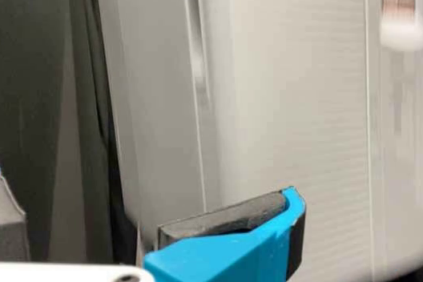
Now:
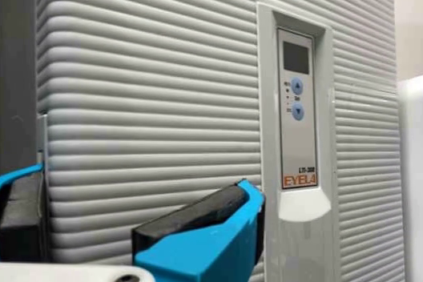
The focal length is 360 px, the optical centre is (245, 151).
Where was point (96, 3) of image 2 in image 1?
out of view
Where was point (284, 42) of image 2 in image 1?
out of view
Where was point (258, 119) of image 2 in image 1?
out of view
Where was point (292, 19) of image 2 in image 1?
out of view
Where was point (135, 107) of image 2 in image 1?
out of view
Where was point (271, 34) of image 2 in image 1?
out of view
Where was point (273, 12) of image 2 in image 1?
out of view
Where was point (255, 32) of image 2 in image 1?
out of view
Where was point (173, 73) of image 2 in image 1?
out of view
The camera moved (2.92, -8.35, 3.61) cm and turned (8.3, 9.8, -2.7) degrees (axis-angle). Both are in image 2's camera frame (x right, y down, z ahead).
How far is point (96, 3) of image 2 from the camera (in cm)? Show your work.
Same point in image 1: out of view, so can't triangulate
Estimated depth ≈ 17.0 cm
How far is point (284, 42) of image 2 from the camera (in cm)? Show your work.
Same point in image 1: out of view, so can't triangulate
Estimated depth ≈ 24.8 cm
